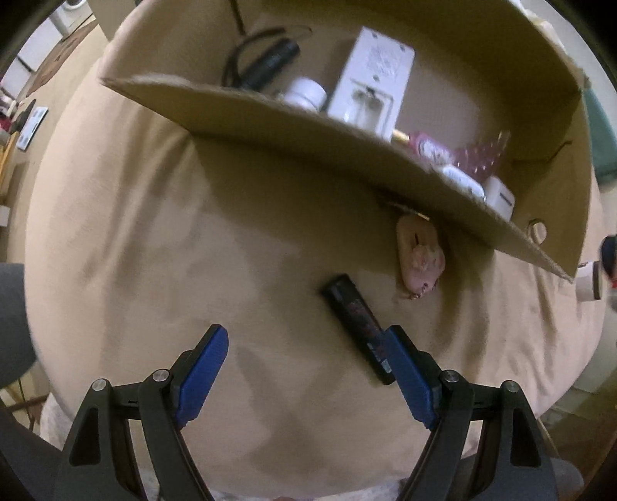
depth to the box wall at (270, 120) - 70 millimeters.
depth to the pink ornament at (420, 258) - 144 millimeters.
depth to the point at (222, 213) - 132 millimeters.
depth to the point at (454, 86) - 135 millimeters.
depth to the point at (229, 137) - 123 millimeters.
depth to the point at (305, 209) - 139 millimeters.
